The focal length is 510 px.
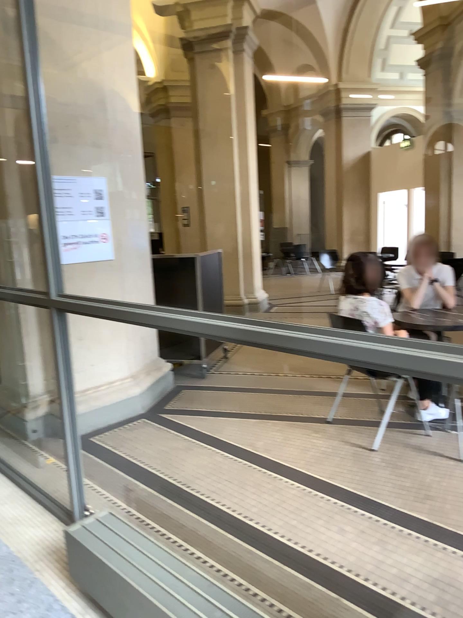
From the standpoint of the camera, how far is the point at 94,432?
3.74 meters

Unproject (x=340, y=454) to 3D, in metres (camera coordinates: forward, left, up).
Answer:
(3.18, -0.67, -0.91)

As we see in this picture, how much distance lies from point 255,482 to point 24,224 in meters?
2.26

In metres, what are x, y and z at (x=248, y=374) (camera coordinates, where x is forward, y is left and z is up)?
(4.85, -0.15, -0.63)

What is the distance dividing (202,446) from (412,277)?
2.09 m

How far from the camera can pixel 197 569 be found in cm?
179

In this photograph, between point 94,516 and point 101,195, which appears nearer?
point 94,516

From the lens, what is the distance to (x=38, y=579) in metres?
2.15

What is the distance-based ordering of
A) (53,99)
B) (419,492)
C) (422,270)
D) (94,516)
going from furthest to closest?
(422,270) → (53,99) → (419,492) → (94,516)

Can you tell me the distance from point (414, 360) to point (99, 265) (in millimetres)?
3068

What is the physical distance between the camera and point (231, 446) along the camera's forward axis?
11.0 ft

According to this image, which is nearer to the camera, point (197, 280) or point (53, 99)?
point (53, 99)

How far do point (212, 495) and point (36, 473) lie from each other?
3.64 ft

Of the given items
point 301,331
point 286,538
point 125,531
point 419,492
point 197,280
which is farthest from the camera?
point 197,280

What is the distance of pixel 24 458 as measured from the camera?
10.8 feet

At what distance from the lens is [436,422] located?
3465 mm

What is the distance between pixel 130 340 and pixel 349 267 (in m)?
1.89

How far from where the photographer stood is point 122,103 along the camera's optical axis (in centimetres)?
405

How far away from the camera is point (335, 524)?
2.47 meters

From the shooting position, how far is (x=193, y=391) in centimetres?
447

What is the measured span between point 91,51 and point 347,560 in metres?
3.60

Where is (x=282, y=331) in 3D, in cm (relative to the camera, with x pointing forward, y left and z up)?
(137, -13, -6)

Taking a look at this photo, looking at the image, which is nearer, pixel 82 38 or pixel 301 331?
pixel 301 331
